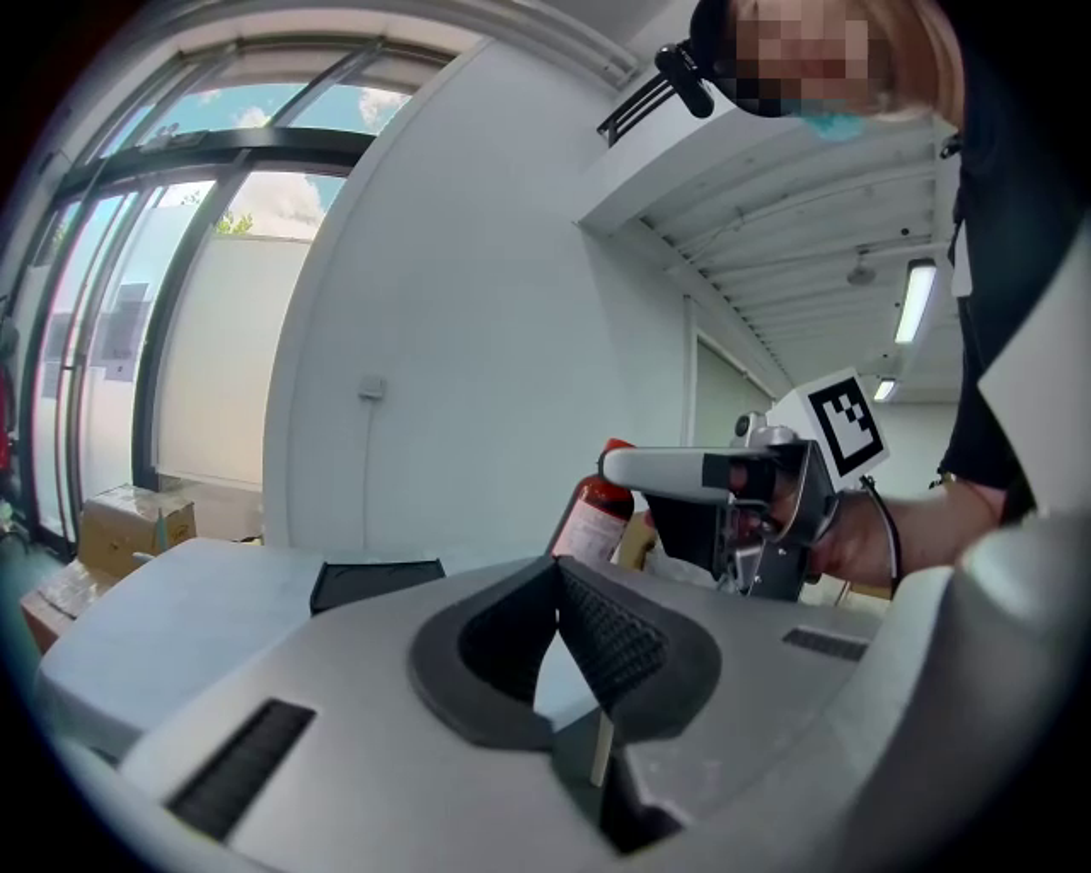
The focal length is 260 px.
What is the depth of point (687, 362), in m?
1.830
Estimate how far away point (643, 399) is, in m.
1.564
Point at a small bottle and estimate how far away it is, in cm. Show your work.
Location: (597, 517)
Opposite edges: (566, 510), (620, 535)
Span in the image = √((620 - 566)² + (535 - 510)²) = 60 px
Real span ≈ 4.1 cm
Depth = focal length · real span / span in the image = 260 · 4.1 / 60 = 17.8 cm
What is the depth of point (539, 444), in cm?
118.2
